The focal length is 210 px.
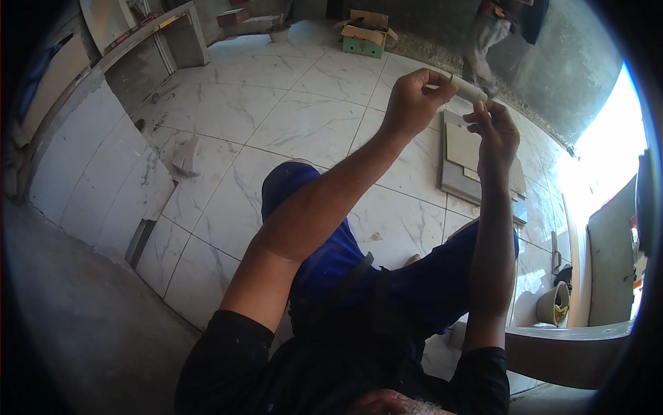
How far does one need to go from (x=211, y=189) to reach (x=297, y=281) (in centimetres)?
69.6

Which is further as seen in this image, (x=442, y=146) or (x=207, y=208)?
(x=442, y=146)

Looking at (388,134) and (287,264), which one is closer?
(388,134)

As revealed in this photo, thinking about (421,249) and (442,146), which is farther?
(442,146)

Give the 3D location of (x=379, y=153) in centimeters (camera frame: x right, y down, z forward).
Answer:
(6.5, -6.3, 25.9)

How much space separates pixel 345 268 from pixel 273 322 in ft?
0.709

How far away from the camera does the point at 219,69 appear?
4.610ft

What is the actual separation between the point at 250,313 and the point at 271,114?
107.1 centimetres

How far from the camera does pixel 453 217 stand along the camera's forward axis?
81.4cm

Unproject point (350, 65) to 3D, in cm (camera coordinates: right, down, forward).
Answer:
(16.4, -103.4, 134.8)

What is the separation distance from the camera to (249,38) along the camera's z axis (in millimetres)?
1707

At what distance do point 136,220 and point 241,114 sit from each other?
81.0cm

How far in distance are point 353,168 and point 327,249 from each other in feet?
0.599

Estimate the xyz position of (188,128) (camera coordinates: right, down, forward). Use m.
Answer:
(-0.864, -0.463, 1.052)

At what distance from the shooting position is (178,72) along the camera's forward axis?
1.476 meters

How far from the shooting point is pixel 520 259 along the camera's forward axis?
0.711 metres

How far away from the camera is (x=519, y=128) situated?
121.1 centimetres

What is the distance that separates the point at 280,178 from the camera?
35.1cm

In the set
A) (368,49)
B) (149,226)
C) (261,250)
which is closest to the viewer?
(261,250)

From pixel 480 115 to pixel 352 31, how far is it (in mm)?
1507

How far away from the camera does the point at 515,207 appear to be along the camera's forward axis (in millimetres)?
781

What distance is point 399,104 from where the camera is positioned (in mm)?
244

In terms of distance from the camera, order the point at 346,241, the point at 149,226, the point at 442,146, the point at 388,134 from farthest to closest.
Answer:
the point at 442,146 → the point at 149,226 → the point at 346,241 → the point at 388,134
